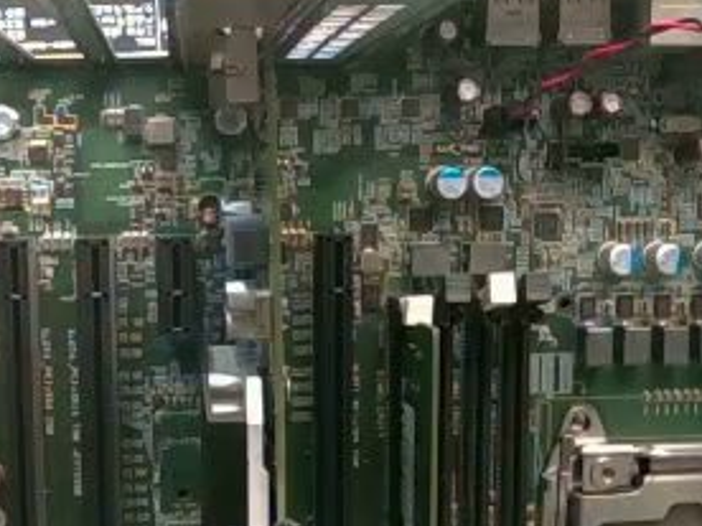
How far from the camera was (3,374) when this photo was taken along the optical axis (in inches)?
9.93

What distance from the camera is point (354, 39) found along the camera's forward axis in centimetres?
21.2

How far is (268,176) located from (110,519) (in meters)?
0.099

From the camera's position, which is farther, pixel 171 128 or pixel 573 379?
pixel 573 379

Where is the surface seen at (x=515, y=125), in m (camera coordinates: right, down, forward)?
(0.041, -0.035, 0.263)

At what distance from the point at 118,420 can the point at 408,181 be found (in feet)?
0.323

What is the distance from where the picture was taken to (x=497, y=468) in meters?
0.275

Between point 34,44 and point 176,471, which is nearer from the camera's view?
point 34,44

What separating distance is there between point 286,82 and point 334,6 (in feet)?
0.300

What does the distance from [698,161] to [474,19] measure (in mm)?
72

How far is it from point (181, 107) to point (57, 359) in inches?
2.88

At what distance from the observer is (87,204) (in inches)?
9.98

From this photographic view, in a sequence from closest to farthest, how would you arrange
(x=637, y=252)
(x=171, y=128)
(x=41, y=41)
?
1. (x=41, y=41)
2. (x=171, y=128)
3. (x=637, y=252)

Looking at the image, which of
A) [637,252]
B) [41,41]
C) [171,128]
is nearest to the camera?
[41,41]

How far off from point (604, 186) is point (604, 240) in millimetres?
14

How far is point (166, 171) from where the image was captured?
256mm

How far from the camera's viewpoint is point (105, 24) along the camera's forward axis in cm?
20.7

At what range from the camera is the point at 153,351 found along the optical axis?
25.9cm

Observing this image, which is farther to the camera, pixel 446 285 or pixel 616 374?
pixel 616 374

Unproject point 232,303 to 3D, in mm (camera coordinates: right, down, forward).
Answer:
(-24, 8, 205)

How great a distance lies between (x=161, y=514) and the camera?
263mm

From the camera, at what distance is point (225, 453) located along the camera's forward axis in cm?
19.7

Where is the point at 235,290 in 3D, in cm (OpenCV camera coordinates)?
(-2.4, 0.6, 20.3)
